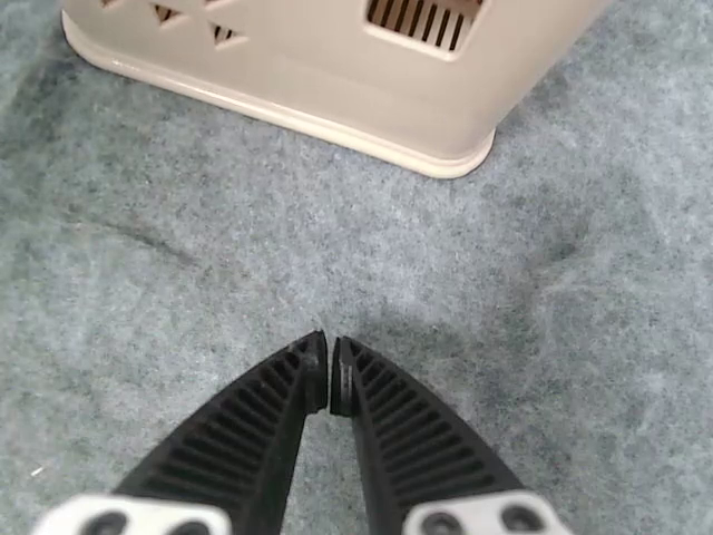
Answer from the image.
From the camera's point of view, is the point at <45, 143> more than 2.4 inches away?
=> yes
I'd like to know the distance between the point at <553, 206> and the point at <193, 134>. No need to be exact. Say it as you would aloud.
=> five inches
Along the viewing direction, how far away is the point at <41, 193>? No need to be exact. Say it as you would aloud.
=> six inches
Is the separation between the point at <193, 134> and the camera under 10 inches?
=> yes
Where along the depth axis is the point at <619, 162>, counting from the camera? No need to be exact. Say it as you would aloud.
=> seven inches
